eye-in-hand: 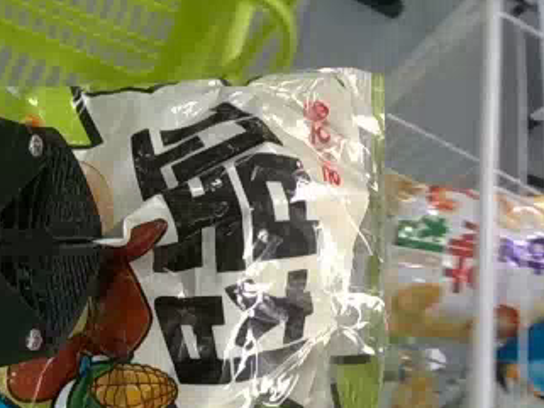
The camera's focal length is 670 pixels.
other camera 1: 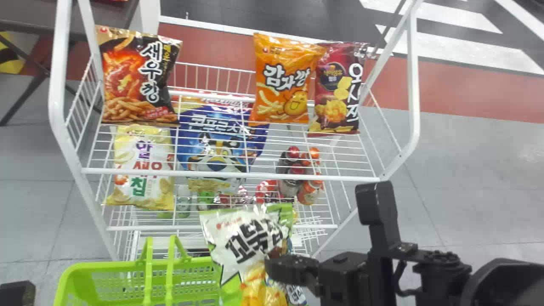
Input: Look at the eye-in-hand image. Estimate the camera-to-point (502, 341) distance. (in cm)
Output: Point (502, 341) sits about 60.2 cm away.
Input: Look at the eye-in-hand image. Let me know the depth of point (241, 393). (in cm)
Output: 18.4 cm from the camera.
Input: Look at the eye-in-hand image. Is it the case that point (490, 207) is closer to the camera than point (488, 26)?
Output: yes
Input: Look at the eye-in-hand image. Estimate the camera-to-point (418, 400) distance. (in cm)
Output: Its depth is about 58.0 cm.
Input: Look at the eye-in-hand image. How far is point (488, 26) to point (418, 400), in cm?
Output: The distance is about 32.3 cm.
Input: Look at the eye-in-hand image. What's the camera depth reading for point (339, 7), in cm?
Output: That's 182.0 cm.
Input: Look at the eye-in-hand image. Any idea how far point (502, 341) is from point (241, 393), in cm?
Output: They're about 47.9 cm apart.
